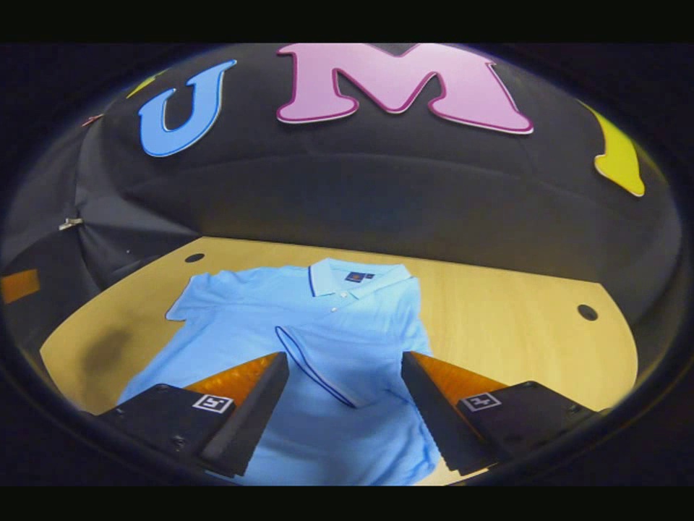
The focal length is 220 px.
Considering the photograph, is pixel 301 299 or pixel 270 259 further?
pixel 270 259

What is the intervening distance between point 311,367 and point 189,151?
1.821 feet

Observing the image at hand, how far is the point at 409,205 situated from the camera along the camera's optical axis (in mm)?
349

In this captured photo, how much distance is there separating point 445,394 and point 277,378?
101mm

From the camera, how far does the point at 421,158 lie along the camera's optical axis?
0.274 m

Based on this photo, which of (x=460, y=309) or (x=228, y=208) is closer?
(x=460, y=309)

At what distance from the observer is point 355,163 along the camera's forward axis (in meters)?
0.314

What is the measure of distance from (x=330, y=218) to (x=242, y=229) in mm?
257

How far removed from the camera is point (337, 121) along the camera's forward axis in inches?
10.16

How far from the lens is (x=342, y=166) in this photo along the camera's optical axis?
1.057ft

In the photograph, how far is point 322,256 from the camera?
1.511 ft

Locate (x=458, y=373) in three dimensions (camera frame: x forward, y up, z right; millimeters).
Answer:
(98, -72, 67)

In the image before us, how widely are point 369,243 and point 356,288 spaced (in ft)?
0.440

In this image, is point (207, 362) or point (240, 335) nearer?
point (207, 362)

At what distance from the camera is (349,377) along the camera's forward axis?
201 mm

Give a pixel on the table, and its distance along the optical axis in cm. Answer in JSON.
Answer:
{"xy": [515, 339], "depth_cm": 22.3}

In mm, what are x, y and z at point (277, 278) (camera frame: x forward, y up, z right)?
(373, -35, -121)

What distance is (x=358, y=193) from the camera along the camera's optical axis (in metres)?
0.357
